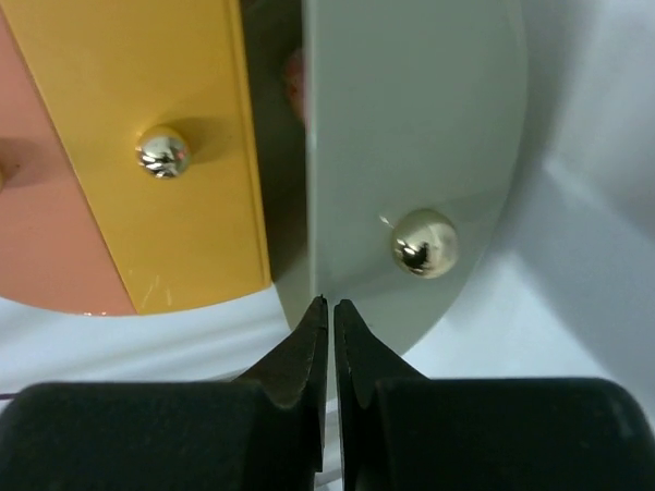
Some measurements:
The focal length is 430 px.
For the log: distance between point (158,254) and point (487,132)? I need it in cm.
approx. 17 cm

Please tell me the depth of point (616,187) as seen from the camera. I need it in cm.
approx. 13 cm

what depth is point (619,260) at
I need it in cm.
approx. 14 cm

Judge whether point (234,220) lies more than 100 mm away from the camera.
yes

